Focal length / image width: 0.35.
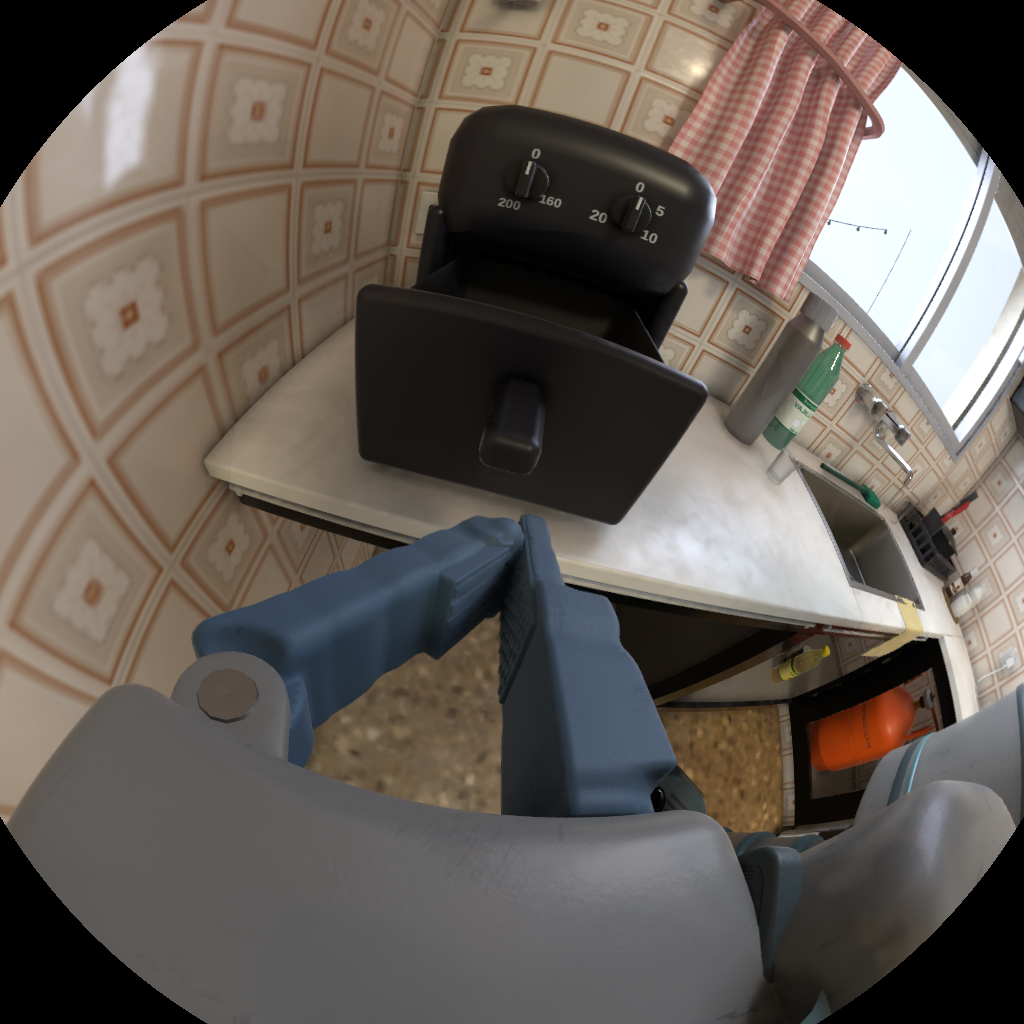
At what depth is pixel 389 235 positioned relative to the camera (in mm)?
493

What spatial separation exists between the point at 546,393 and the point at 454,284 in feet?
0.78

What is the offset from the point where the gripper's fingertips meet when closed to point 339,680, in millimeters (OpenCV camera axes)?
(-34, 20, -82)

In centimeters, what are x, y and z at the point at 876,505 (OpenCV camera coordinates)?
(109.0, -1.9, 67.7)

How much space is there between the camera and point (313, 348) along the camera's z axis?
16.81 inches

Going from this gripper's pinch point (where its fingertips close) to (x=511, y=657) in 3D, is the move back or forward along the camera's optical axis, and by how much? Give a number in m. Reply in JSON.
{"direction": "back", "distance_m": 0.060}

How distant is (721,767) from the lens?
893mm

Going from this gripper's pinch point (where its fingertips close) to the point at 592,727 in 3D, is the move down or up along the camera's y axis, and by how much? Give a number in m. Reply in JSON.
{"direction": "down", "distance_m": 0.019}

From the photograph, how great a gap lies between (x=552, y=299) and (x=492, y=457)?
30.2 centimetres

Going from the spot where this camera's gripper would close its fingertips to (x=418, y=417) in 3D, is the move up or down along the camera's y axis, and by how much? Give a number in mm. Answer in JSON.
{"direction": "up", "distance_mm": 85}

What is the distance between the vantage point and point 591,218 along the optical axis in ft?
0.75

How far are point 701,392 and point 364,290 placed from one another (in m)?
0.23

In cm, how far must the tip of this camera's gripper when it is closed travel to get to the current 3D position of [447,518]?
16.8

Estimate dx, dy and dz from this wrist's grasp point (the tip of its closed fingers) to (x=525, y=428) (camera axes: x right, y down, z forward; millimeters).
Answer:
(8, -58, 40)

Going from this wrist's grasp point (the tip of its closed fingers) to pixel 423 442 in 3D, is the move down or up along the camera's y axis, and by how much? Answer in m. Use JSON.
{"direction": "up", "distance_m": 0.069}

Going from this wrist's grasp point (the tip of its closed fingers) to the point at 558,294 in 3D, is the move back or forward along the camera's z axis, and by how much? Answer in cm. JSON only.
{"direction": "forward", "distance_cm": 22.5}

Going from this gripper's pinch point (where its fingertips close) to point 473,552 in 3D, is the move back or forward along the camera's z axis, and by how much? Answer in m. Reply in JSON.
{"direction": "back", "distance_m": 0.044}

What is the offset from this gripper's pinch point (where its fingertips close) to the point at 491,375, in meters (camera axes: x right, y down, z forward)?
(-0.012, -0.104, 0.080)

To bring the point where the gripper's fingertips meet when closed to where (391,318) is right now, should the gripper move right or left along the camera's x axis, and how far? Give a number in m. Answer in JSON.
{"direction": "left", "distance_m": 0.075}

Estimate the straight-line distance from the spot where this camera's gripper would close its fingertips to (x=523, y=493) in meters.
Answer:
0.16
